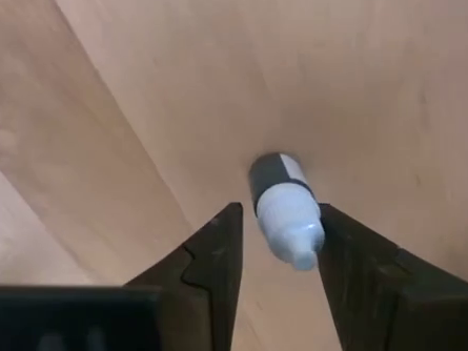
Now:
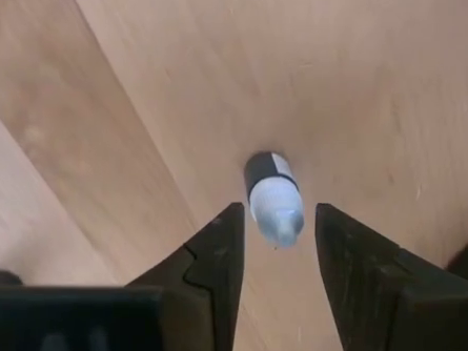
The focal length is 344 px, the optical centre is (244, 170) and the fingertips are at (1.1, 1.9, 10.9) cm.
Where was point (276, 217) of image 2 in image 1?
[290, 234]
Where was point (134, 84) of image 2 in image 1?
[117, 79]
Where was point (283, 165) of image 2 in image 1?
[295, 168]
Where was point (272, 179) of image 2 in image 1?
[284, 186]
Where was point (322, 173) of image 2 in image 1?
[338, 176]
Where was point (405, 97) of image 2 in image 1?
[434, 89]
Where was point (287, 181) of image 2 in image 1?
[301, 188]
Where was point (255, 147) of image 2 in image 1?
[260, 148]
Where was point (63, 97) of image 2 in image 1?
[34, 95]
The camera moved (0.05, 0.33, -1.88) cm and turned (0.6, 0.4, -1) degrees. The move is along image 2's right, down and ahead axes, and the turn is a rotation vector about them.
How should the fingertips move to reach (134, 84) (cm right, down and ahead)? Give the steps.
Same point in image 1: (117, 79)
Lens distortion: small
With the camera's turn undone = (117, 79) rotated by (-0.6, -0.4, 1) degrees = (116, 80)
Disparity in x = 116 - 134 = -18 px
Pixels from centre = 116 - 244 = -128 px
Depth = (focal length * move right - pixels from centre * move ahead) / disparity = (344 * 0.05 - (-128) * (-1.88)) / (-18) = (17.2 - 240.64) / (-18) = -223.44 / (-18) = 12.4 cm
Right of the camera = (x - centre x) * depth / focal length = (134 - 244) * 12.4 / 344 = -4.0 cm
Down from the camera = (y - centre y) * depth / focal length = (84 - 170) * 12.4 / 344 = -3.1 cm
Offset = (right, down, depth) - fingertips = (-4.0, -3.1, 12.4) - (1.1, 1.9, 10.9) = (-5.1, -5.0, 1.5) cm
Between the fingers? no
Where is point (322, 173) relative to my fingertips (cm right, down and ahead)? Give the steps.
Same point in image 1: (338, 176)
Lens distortion: small
With the camera's turn undone = (338, 176) rotated by (-0.6, -0.4, 1) degrees = (335, 181)
Disparity in x = 335 - 322 = 13 px
Pixels from centre = 335 - 244 = 91 px
Depth = (focal length * move right - pixels from centre * move ahead) / disparity = (344 * 0.05 - 91 * (-1.88)) / 13 = (17.2 - (-171.08)) / 13 = 188.28 / 13 = 14.5 cm
Right of the camera = (x - centre x) * depth / focal length = (322 - 244) * 14.5 / 344 = 3.3 cm
Down from the camera = (y - centre y) * depth / focal length = (173 - 170) * 14.5 / 344 = 0.1 cm
Offset = (right, down, depth) - fingertips = (3.3, 0.1, 14.5) - (1.1, 1.9, 10.9) = (2.2, -1.8, 3.6) cm
Between the fingers? no
